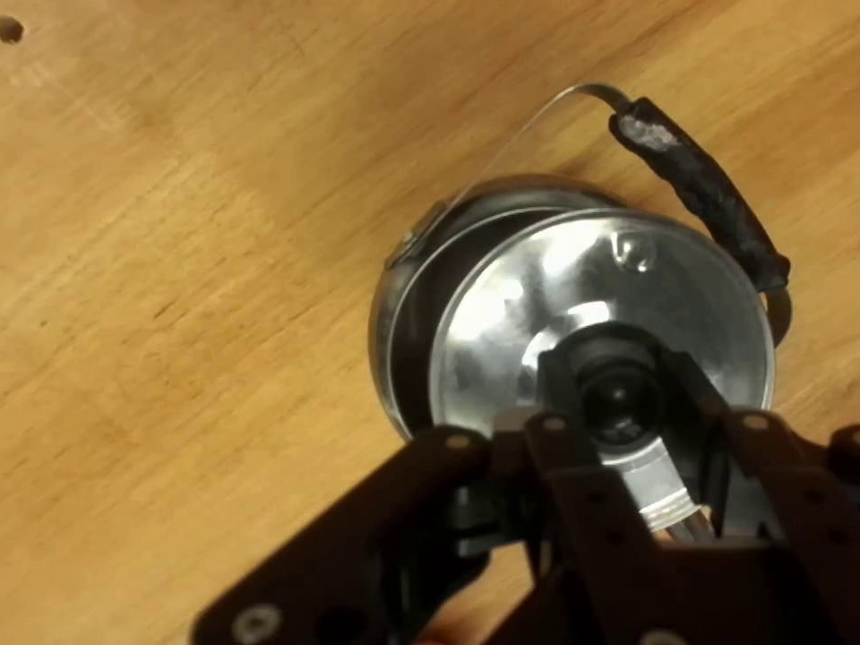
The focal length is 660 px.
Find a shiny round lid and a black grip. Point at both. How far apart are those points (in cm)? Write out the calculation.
Shiny round lid: at (606, 265), depth ≈ 17.1 cm
Black grip: at (641, 126), depth ≈ 19.6 cm
Gap across the image ≈ 4.6 cm
Depth gap = 19.6 - 17.1 = 2.5 cm
Distance = sqrt(gap across the image^2 + depth gap^2) = sqrt(4.6^2 + 2.5^2) = 5.2 cm
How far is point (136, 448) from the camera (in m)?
0.28
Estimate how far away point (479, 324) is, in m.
0.17
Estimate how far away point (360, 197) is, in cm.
25.9
